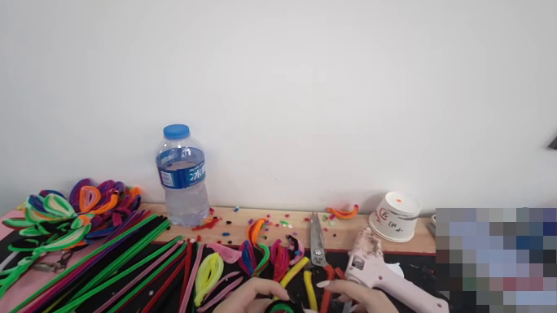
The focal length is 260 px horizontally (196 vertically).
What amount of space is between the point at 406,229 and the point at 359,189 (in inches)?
3.86

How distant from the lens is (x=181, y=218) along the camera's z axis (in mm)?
438

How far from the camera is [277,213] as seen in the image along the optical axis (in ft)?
1.591

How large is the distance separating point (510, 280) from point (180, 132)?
49.9 centimetres

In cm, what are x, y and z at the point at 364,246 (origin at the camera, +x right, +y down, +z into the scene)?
(11.9, 16.0, 40.6)

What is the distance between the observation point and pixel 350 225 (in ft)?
1.555

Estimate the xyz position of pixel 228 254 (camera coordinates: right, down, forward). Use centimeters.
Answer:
(-7.1, 17.4, 40.2)

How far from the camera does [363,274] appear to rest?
1.212 ft

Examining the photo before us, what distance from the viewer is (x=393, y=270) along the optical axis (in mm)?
385

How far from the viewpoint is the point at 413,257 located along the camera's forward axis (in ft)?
1.397

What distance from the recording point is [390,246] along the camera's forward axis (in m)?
0.439

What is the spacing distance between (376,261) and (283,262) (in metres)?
0.123

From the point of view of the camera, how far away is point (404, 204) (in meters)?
0.426

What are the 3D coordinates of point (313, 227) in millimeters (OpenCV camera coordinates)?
(55, 145, 457)

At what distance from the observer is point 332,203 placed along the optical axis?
19.30 inches
